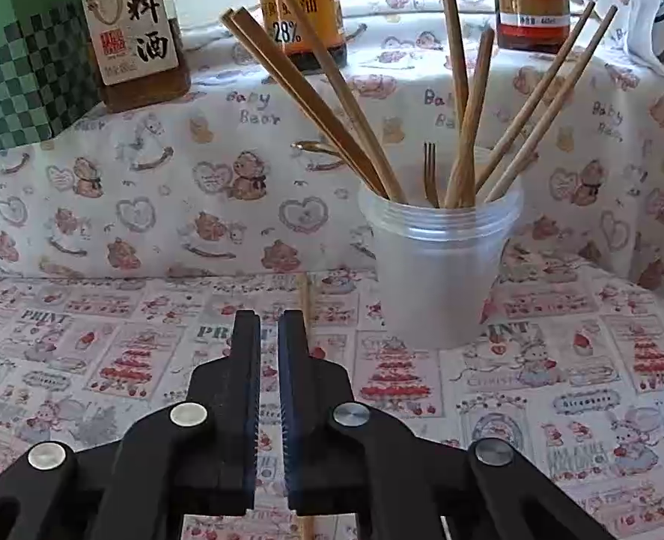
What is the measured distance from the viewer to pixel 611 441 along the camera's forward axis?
0.20 metres

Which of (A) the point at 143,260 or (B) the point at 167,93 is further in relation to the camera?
(A) the point at 143,260

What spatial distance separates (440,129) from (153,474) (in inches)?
10.95

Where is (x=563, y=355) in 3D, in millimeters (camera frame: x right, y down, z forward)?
(147, 58, 263)

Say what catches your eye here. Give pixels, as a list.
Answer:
- clear plastic cup [440, 270]

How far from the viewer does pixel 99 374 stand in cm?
28.2

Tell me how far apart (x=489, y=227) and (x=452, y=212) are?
0.02 metres

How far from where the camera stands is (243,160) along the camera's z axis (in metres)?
0.31

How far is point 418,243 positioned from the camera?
0.23m

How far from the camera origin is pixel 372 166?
22.4cm

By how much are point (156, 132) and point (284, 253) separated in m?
0.13

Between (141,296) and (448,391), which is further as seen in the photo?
(141,296)

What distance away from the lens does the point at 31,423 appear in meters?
0.24

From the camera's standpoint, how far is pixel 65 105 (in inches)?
11.23

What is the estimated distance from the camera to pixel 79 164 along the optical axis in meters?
0.31

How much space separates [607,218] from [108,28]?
404mm

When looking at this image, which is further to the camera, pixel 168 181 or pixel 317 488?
pixel 168 181

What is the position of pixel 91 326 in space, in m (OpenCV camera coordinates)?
(-0.187, 0.049, 0.326)
